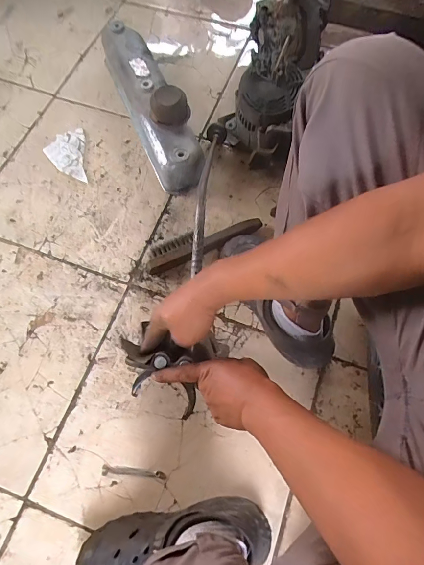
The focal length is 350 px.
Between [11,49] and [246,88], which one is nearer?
[246,88]

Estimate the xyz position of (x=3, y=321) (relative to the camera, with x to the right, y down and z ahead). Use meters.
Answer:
(-0.405, 0.077, 0.686)

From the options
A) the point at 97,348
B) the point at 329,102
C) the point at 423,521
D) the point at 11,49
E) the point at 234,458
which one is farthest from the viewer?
the point at 11,49

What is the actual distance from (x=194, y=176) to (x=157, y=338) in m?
0.419

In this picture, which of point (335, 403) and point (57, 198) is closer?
point (335, 403)

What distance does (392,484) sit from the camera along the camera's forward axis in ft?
0.761

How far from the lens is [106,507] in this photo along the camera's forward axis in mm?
565

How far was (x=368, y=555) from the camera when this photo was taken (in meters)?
0.206

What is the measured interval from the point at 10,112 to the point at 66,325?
1.948ft

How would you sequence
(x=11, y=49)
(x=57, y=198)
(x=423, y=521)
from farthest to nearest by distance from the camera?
(x=11, y=49)
(x=57, y=198)
(x=423, y=521)

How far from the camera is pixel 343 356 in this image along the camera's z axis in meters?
0.651

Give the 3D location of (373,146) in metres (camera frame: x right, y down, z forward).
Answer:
(0.145, -0.122, 0.316)

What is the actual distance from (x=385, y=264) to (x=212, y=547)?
0.380m

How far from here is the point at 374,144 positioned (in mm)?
315

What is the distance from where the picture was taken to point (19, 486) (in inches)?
22.98

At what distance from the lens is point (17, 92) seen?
0.899 meters

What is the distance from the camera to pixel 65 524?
1.855ft

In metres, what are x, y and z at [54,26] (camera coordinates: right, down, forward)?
(-0.435, -0.706, 0.972)

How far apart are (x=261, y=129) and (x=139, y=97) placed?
30.4 centimetres

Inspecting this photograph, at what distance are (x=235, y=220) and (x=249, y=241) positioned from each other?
10.8cm

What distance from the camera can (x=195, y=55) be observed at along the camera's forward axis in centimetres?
91.7

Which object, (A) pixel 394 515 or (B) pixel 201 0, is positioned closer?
(A) pixel 394 515

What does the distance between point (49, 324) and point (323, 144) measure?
1.918ft
